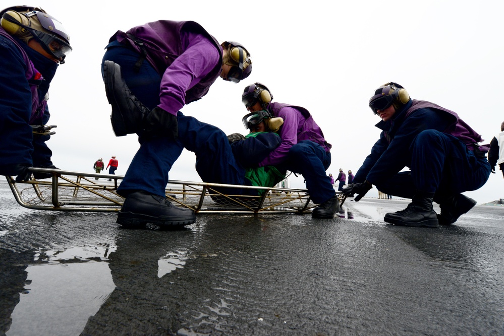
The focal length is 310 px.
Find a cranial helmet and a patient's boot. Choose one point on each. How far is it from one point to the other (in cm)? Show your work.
Cranial helmet: at (388, 97), depth ≈ 213.0 cm
Patient's boot: at (122, 102), depth ≈ 123.9 cm
Gap across the image ≈ 148.1 cm
Depth gap = 213.0 - 123.9 = 89.1 cm
Total distance = √(gap across the image² + depth gap²) = √(148.1² + 89.1²) = 172.8 cm
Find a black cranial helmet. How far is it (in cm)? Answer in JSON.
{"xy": [237, 61], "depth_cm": 173.0}
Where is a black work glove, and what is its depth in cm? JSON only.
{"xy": [161, 124], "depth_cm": 121.3}
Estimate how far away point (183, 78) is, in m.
1.255
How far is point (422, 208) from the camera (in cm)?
183.5
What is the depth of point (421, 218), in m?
1.792
